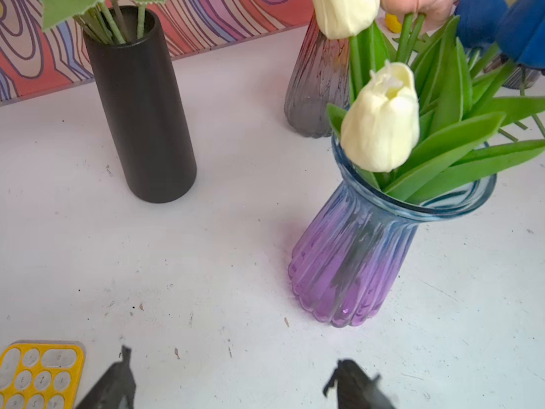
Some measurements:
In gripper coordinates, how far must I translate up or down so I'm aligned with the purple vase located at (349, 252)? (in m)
For the arm to point straight at the purple vase located at (349, 252), its up/down shift in the gripper frame is 0.074 m down.
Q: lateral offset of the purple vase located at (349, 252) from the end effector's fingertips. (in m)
0.096 m right to line up with the purple vase located at (349, 252).
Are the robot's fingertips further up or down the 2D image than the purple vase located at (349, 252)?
The robot's fingertips are further down in the 2D image.
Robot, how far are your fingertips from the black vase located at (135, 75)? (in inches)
Looks like 10.9 in.
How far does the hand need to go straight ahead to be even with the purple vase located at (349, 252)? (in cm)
Approximately 15.8 cm.
